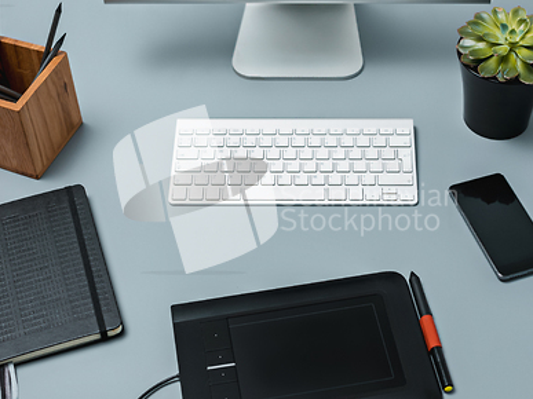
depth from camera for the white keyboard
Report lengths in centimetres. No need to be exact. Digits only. 116
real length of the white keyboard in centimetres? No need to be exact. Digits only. 28
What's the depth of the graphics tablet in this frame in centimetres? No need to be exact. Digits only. 101
